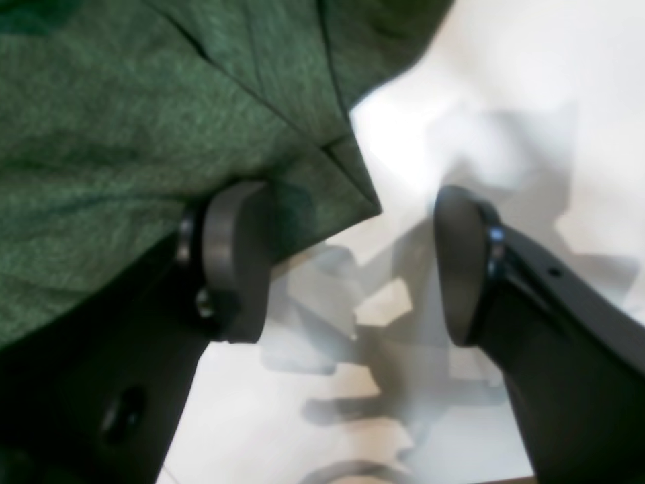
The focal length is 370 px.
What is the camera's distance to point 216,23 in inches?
4.42

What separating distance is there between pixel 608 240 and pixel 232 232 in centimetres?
11.4

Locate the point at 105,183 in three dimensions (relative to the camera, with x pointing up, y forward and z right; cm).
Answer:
(1.8, 11.8, -6.6)

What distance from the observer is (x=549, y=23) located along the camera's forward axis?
0.093m

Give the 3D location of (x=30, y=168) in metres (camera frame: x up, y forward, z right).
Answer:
(0.023, 0.120, -0.089)

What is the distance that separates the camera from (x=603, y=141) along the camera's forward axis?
10.0 cm

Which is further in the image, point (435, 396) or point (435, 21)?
point (435, 396)

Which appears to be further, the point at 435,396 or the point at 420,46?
the point at 435,396

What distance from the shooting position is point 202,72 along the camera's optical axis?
0.105m

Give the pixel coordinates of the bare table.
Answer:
(624,134)

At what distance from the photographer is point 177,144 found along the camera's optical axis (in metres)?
0.110

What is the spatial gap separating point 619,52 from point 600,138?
0.022 m

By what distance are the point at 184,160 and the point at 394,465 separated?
15.5 centimetres

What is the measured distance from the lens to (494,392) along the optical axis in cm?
14.1

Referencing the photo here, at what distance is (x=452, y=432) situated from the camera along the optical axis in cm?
15.2

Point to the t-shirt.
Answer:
(54, 134)

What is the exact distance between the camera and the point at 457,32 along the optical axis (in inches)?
3.86

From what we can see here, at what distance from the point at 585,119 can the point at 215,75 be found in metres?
0.105

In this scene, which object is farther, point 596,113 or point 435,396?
point 435,396
